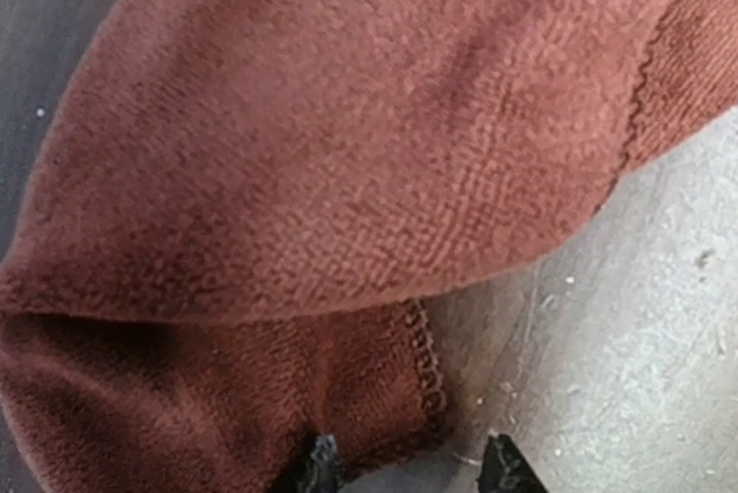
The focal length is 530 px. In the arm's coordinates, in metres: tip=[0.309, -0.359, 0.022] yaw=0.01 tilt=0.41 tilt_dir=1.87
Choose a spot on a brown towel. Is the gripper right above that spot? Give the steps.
Brown towel: at (409, 21)
Spot straight below the gripper: (412, 432)
Error right in the image ≈ 0.001 m
Error up in the image ≈ 0.080 m
Image right, in the arm's axes = (cos(yaw), sin(yaw)) = (cos(0.01), sin(0.01)) = (1.000, 0.010)
Image up, in the arm's axes = (-sin(yaw), cos(yaw)) = (-0.010, 1.000)
Move = error right × image right + error up × image up = 0.001 × (1.000, 0.010) + 0.080 × (-0.010, 1.000) = (0.000, 0.080) m
Target = tip + move = (0.309, -0.359) + (0.000, 0.080) = (0.309, -0.279) m
Distance to move = √(0.000² + 0.080²) = 0.080 m
Lined up (within 0.02 m)? 0.080 ≥ 0.02, so no
